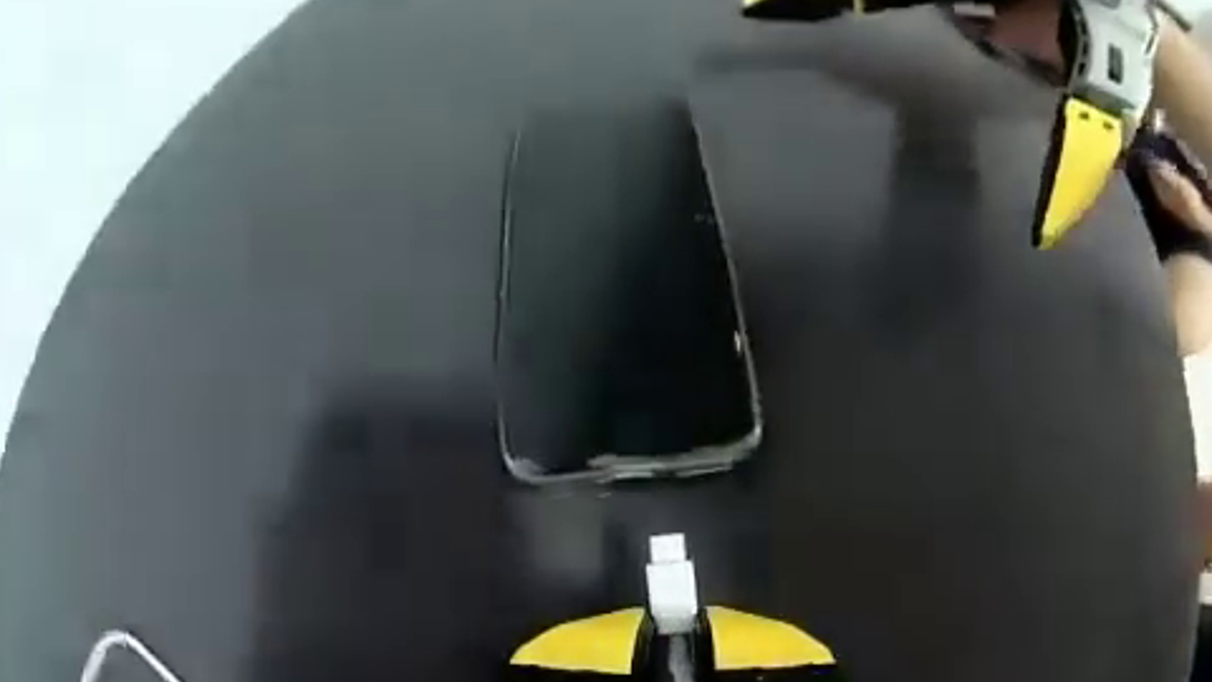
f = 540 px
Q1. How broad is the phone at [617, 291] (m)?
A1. It's about 0.081 m across.

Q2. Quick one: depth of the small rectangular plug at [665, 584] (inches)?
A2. I'd say 4.5 in.

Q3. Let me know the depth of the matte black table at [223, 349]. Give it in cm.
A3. About 16.7 cm from the camera.

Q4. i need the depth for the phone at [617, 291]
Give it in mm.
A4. The camera is 173 mm from the phone at [617, 291].

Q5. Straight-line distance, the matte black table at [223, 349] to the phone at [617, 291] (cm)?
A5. 17.1 cm or so.

